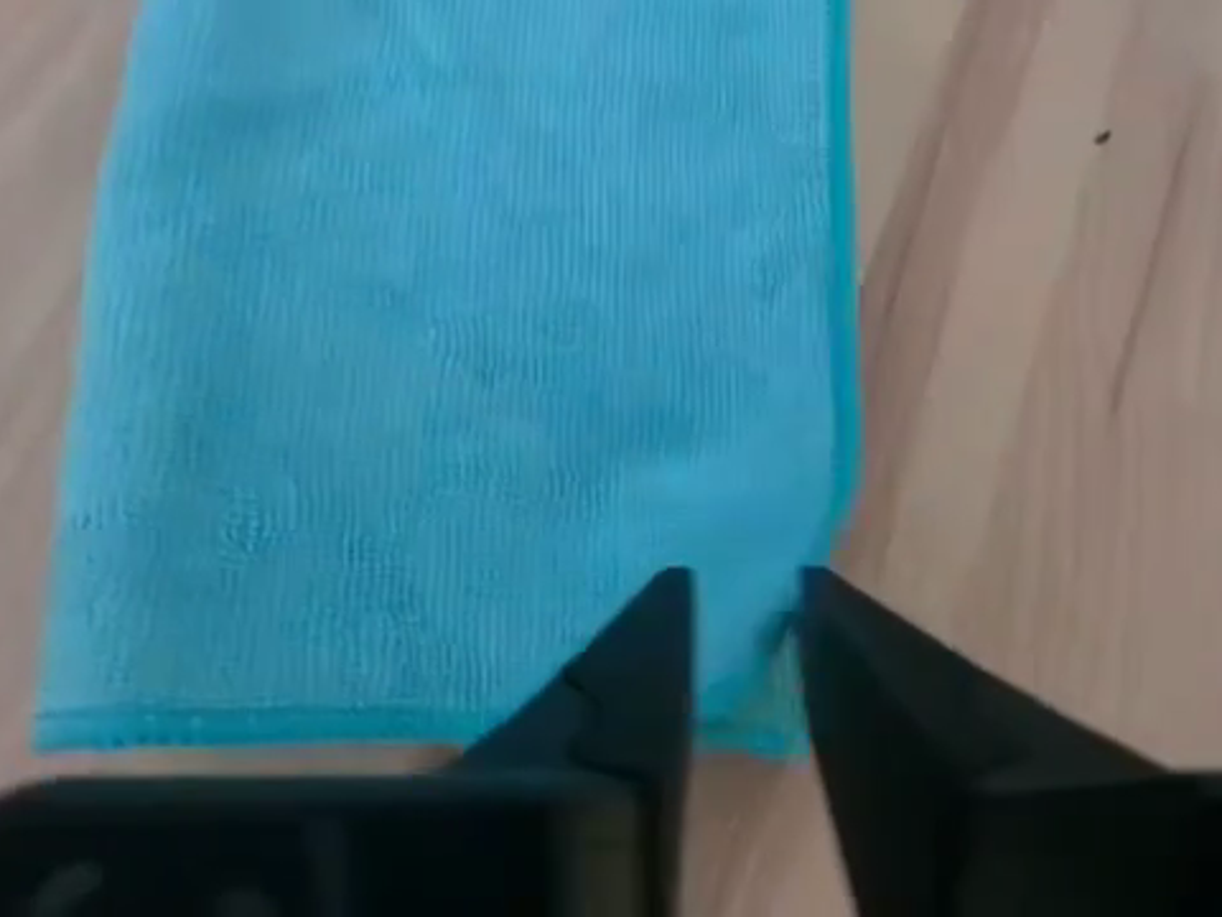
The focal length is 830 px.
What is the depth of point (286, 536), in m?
0.143
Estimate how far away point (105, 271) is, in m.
0.146
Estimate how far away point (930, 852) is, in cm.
6.4
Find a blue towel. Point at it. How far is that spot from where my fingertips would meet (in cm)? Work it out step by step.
Where the fingertips would meet: at (750, 610), depth ≈ 11.0 cm
Blue towel: at (467, 347), depth ≈ 16.0 cm
Ahead = object depth - fingertip depth = 16.0 - 11.0 = 5.0 cm
Right of the fingertips ≈ -5.0 cm
Down from the fingertips ≈ -4.2 cm
Straight-line distance = sqrt(ahead^2 + right^2 + down^2) = sqrt(5.0^2 + (-5.0)^2 + (-4.2)^2) = 8.2 cm
